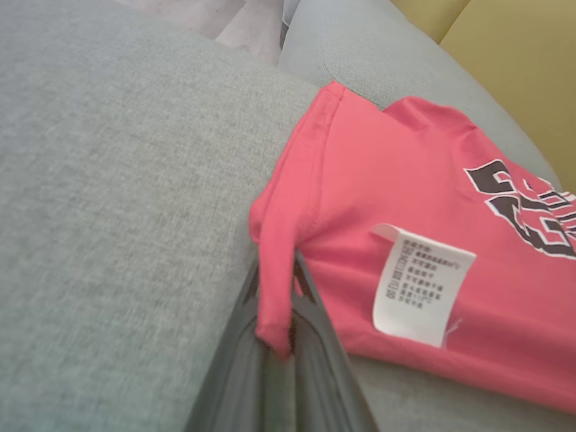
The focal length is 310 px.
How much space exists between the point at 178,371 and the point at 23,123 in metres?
0.108

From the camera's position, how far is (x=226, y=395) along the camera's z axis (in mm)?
57

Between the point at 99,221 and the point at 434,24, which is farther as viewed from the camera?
the point at 434,24

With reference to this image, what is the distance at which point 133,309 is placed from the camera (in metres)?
0.085

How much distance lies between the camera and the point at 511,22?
0.999 meters

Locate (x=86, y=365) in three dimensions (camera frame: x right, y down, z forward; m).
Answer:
(-0.049, 0.037, 0.072)

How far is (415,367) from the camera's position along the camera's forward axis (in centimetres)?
10.4

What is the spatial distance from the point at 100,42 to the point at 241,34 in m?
1.485

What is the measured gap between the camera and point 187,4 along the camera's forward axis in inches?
57.23

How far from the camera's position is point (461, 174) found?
23.4cm

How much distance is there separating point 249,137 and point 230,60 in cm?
11.2

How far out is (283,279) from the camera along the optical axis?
0.083m

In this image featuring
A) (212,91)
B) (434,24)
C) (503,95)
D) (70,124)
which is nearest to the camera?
(70,124)

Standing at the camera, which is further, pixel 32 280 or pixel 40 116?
pixel 40 116

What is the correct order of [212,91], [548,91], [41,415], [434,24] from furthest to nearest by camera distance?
[434,24]
[548,91]
[212,91]
[41,415]

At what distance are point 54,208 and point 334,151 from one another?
128 millimetres

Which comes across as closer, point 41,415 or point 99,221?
point 41,415

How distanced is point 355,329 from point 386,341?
0.011 metres

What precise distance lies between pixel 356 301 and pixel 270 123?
119 millimetres

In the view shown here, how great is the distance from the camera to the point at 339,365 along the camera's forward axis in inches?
2.49

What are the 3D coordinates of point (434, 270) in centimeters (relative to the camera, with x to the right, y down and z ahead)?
(4.9, 1.8, 10.4)

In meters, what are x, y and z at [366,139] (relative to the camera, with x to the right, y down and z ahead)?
(0.049, -0.047, 0.199)

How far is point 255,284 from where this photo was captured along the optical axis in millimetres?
85
